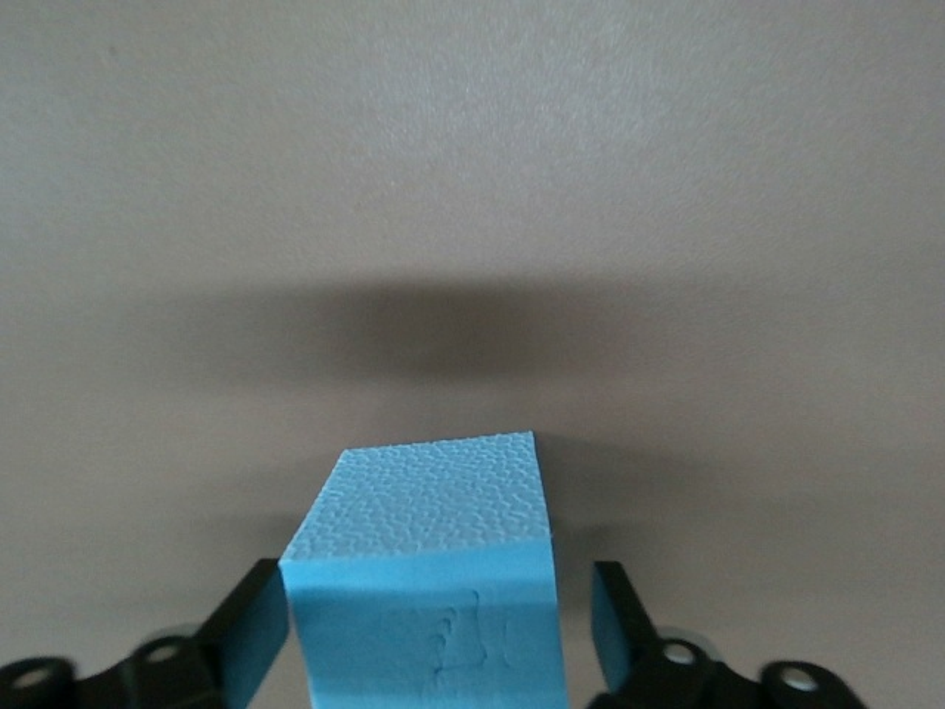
Q1. Work out how far the gripper fingertips are from the blue block.
Options: 43 millimeters | 22 millimeters | 12 millimeters
A1. 43 millimeters

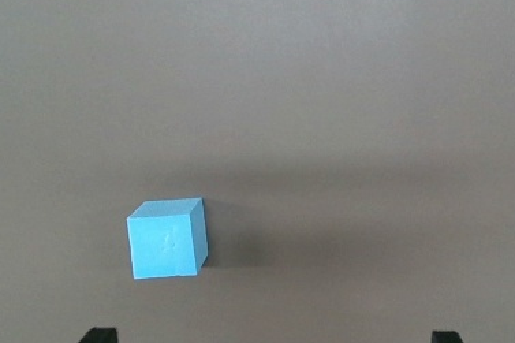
Q2. Work out how far the gripper fingertips are from the blue block.
Options: 369 millimeters | 531 millimeters
A2. 369 millimeters

